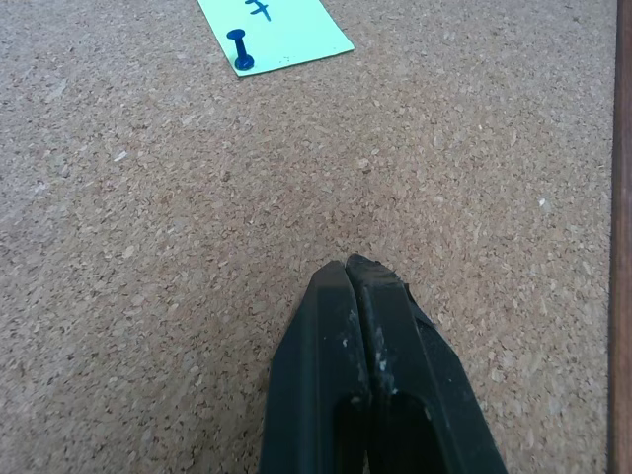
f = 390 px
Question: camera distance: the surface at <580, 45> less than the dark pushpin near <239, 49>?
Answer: No.

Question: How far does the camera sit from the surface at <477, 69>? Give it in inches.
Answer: 6.2 inches.

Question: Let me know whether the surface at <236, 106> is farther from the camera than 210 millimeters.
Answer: No.

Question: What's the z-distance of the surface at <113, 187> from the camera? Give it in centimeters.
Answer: 11.8 centimeters.

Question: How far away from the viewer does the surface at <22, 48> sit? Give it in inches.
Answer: 5.9 inches.

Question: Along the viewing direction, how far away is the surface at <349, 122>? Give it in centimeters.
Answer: 13.7 centimeters.

